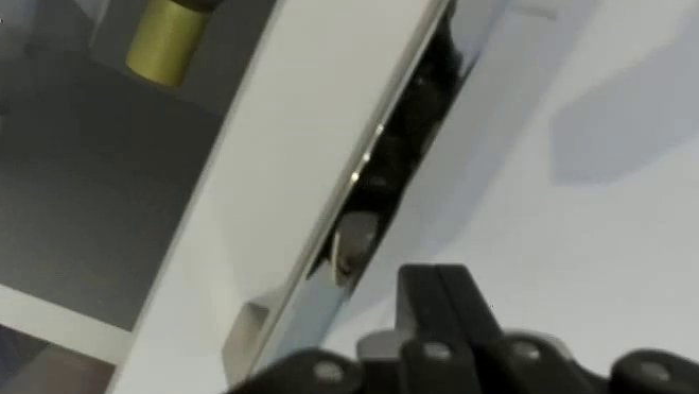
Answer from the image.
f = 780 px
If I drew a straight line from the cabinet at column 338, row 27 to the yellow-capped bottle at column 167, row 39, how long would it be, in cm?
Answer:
16.2cm
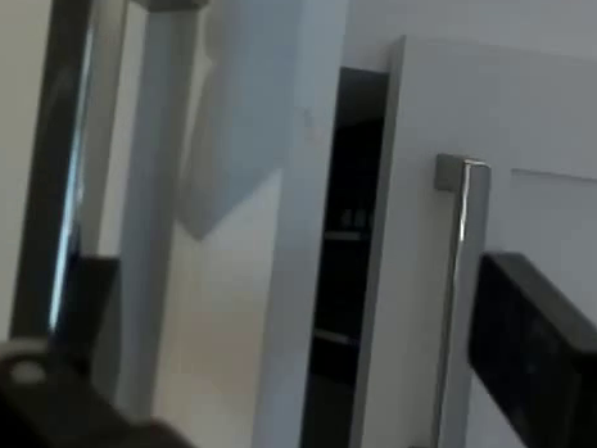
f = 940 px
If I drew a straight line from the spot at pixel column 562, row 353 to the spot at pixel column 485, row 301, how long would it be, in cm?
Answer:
2.8cm
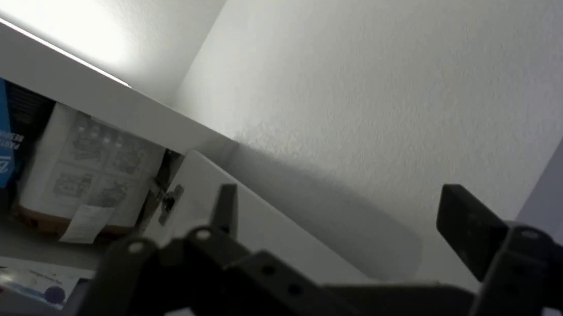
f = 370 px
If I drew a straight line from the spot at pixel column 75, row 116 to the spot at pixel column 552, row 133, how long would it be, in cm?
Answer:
55.1cm
